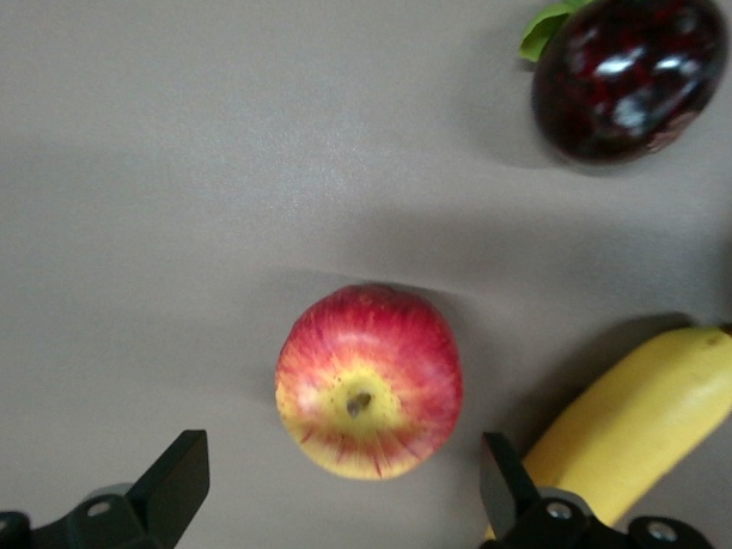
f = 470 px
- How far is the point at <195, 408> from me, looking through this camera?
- 0.245 metres.
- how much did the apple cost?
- can't tell from the photo
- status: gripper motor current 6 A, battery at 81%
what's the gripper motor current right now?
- 6 A
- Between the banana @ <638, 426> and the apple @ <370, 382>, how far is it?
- 0.106 metres.
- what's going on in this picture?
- a red and yellow apple, a yellow banana and a shiny dark fruit with a bit of green sit on a grey surface, with black gripper fingers at the bottom.
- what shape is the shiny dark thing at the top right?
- a rounded oval
